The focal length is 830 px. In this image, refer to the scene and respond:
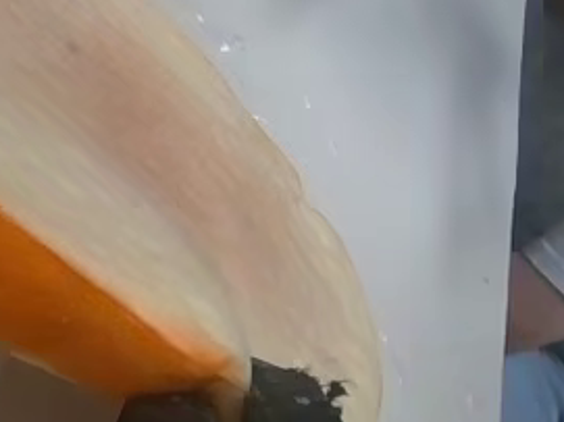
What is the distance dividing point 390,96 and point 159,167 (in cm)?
16.7

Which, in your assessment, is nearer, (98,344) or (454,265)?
(98,344)

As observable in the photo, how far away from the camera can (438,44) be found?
0.345 meters

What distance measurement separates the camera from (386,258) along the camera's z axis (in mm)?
212

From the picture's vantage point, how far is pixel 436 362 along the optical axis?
20.2 cm

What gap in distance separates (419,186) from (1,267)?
0.190 meters

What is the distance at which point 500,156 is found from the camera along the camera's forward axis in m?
0.328

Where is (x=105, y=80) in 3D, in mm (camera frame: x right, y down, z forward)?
(-26, -19, 121)

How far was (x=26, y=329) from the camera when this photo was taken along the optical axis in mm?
79

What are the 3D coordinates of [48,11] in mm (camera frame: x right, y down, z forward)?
(-34, -29, 120)

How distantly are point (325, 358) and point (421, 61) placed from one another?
0.203 meters

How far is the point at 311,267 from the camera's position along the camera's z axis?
0.144 m

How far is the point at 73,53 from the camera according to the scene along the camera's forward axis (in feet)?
0.387

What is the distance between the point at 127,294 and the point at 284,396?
0.058 feet

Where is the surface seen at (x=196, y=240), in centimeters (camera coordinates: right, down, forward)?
(-1.2, 0.4, 11.0)

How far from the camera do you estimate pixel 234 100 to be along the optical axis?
15.4 cm

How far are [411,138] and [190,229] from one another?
0.547 ft

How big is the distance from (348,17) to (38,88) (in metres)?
0.197

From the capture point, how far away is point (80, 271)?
7.4cm
